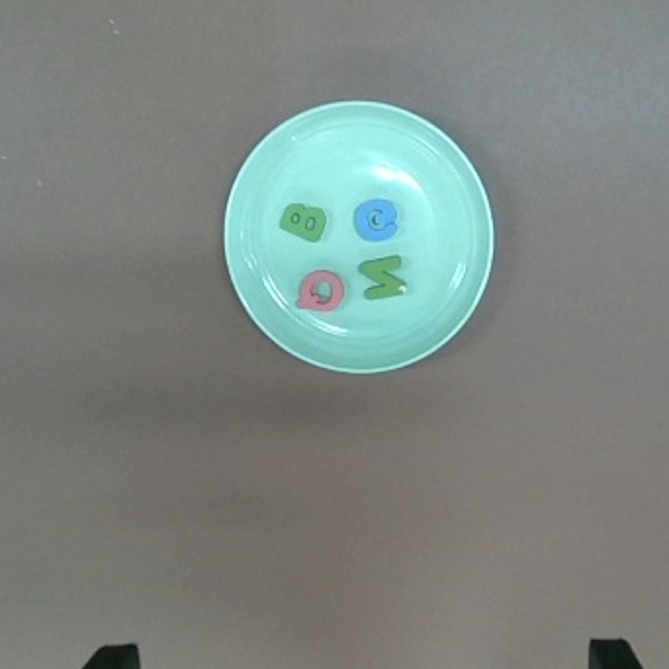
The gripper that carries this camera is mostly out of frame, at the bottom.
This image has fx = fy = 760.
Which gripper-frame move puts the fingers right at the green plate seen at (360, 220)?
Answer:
Should be 0.026 metres left, 0.131 metres up and 0.426 metres forward.
